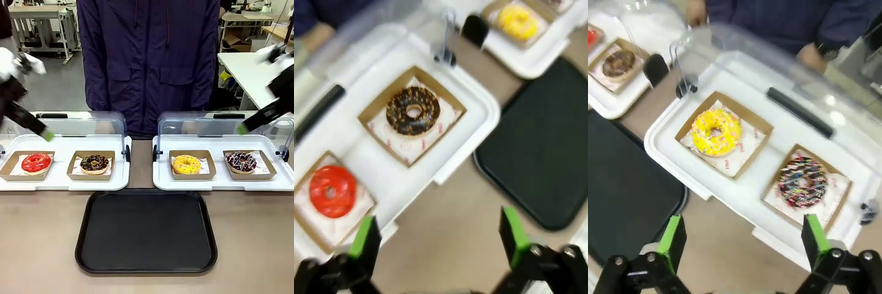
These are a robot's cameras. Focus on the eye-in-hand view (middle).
> How far would I have to move to get from the black tray @ [552, 141] to the spot at [401, 209] in a straight line? Give it in centimeters.
31.6 cm.
> The spot at [389, 160] from the spot at [466, 228], distance? Give it in centimeters.
18.0 cm.
> From where this photo was taken, how far away is the black tray @ [552, 141]? Give it in centimeters.
40.9 cm.
> From the camera, how far is the spot at [453, 183]? Give it in centimeters.
38.4 cm.
> What depth would a depth sensor at the camera report for the spot at [383, 69]? Give it in centimeters.
40.3 cm.
> Is distance camera to the spot at [389, 160] smaller than 50 cm? Reply YES or NO.
YES.
> please estimate depth for the spot at [334, 242]
Give it in centimeters.
34.8 cm.
